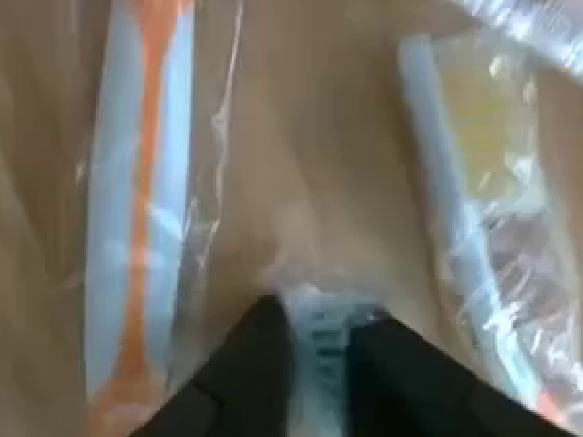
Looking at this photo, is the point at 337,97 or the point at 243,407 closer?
the point at 243,407

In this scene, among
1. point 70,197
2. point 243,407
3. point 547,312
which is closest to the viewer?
point 243,407

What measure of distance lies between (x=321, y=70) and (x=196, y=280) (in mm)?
38

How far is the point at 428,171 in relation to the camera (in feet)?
0.35

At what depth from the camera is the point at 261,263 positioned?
0.345 feet

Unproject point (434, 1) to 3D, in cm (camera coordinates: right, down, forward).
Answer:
(2.2, -3.3, 10.2)

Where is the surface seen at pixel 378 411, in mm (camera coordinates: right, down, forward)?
(10, 22, 78)

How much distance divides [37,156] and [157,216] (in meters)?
0.02

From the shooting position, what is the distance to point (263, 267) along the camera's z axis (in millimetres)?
105

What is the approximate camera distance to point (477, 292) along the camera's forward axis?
114 mm

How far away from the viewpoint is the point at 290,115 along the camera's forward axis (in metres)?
0.10

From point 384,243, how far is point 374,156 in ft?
0.05

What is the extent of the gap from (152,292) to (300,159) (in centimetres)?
3.1

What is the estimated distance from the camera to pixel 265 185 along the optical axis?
0.338 ft

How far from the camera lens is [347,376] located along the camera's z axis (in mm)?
91

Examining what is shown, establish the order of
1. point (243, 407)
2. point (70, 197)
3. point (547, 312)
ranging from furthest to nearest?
1. point (547, 312)
2. point (70, 197)
3. point (243, 407)

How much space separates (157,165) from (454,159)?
4.8cm

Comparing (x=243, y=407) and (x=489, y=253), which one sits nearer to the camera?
(x=243, y=407)

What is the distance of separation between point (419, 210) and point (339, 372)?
29 millimetres

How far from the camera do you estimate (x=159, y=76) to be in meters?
0.10

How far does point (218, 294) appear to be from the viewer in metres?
0.10

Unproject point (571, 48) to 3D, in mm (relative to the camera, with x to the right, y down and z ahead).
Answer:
(45, -27, 108)

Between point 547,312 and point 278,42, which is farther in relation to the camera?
point 547,312
